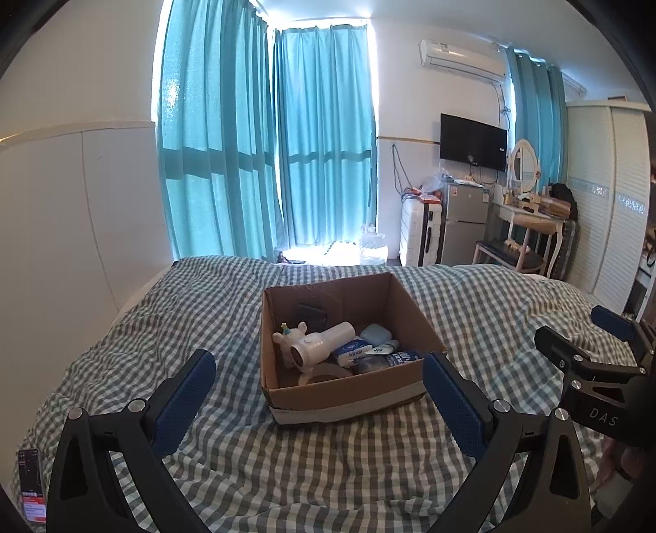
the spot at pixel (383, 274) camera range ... 41.1 centimetres
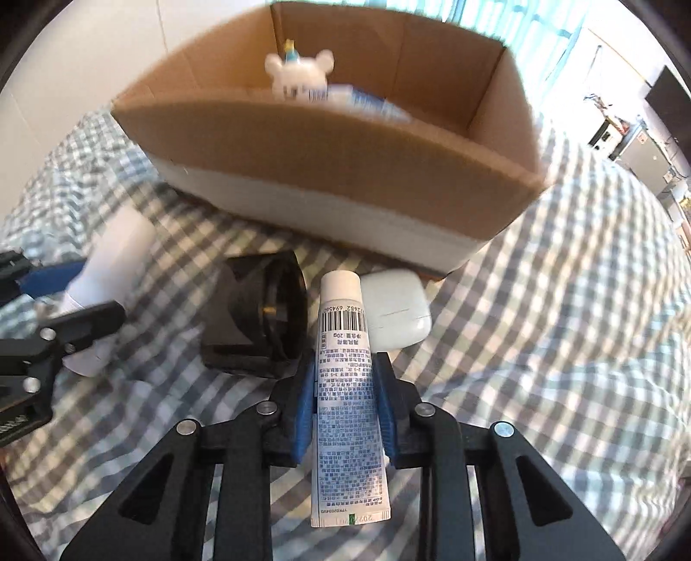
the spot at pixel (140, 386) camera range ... 11.8 centimetres
